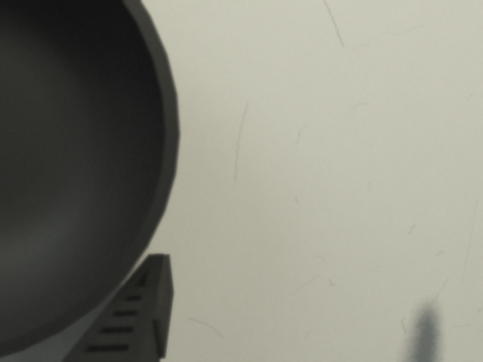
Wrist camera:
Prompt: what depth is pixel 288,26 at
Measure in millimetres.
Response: 125 mm.

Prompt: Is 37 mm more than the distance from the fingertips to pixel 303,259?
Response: Yes.

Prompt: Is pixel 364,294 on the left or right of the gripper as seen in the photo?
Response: Right.

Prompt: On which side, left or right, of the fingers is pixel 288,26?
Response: Left.

